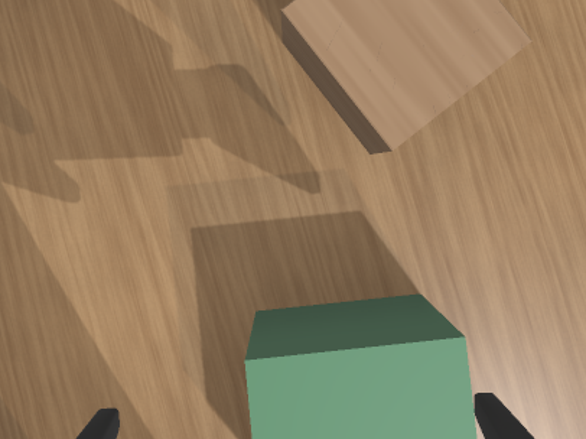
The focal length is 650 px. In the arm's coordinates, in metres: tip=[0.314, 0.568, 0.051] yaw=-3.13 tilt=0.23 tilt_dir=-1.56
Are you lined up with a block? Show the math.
Block: pixel (360, 390)
Where the gripper would land: (295, 367)
Gap right in the image ≈ 0.015 m
Gap up in the image ≈ -0.005 m
Image right, in the arm's axes = (cos(yaw), sin(yaw)) = (cos(-3.13), sin(-3.13)) = (-1.000, -0.012)
Image up, in the arm's axes = (-sin(yaw), cos(yaw)) = (0.012, -1.000)
Move = gap right × image right + gap up × image up = 0.015 × (-1.000, -0.012) + (-0.005) × (0.012, -1.000) = (-0.015, 0.005) m
Target = tip + move = (0.314, 0.568) + (-0.015, 0.005) = (0.299, 0.573) m
Length of the move = √((-0.015)² + 0.005²) = 0.016 m
Lined up (within 0.02 m)? 0.016 < 0.02, so yes
